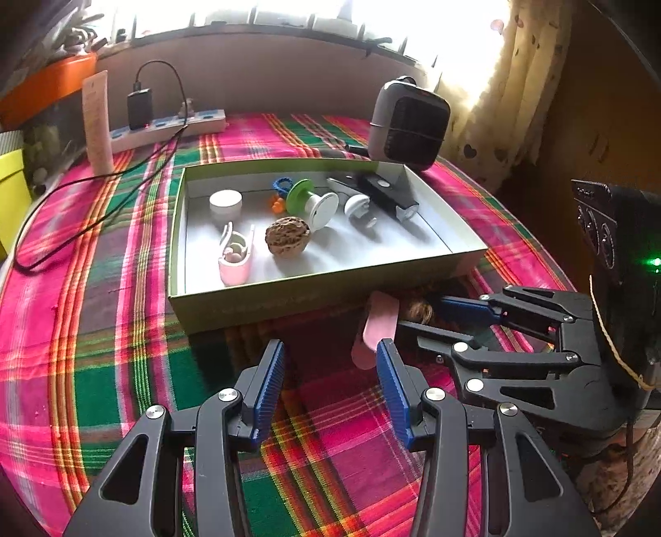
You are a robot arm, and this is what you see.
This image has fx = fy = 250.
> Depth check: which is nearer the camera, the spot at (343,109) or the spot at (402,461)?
spot at (402,461)
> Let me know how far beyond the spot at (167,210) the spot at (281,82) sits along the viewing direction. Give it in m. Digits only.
0.260
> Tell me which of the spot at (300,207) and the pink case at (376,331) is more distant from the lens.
spot at (300,207)
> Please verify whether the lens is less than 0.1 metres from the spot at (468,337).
no
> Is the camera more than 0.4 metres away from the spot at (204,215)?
no
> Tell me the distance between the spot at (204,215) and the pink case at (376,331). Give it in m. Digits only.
0.168
